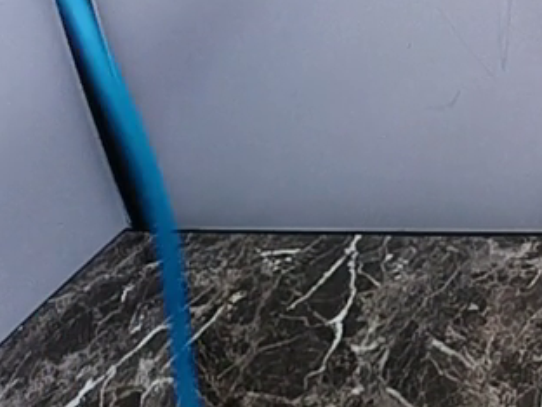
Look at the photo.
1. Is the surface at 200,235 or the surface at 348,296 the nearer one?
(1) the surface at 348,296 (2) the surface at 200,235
1
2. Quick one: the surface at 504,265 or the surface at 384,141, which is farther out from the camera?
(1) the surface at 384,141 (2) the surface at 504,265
1
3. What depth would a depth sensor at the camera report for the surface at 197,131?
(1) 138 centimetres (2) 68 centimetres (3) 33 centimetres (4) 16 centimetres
2
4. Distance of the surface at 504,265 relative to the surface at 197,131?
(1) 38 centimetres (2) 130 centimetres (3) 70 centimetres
1
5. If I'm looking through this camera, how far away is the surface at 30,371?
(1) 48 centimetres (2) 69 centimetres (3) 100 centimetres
1
